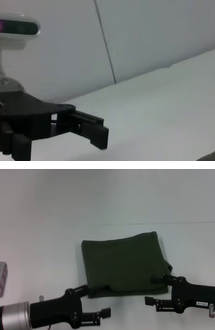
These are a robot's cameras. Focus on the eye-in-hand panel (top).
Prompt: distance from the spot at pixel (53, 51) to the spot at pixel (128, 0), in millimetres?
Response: About 248 mm

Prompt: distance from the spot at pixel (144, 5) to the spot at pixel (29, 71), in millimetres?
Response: About 365 mm

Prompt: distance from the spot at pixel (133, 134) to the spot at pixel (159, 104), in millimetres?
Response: About 127 mm

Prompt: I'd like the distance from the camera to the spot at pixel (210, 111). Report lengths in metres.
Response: About 0.587 m

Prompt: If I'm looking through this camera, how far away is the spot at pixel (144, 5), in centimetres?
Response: About 89.3 cm

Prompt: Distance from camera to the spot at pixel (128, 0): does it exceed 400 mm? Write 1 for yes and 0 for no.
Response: 1

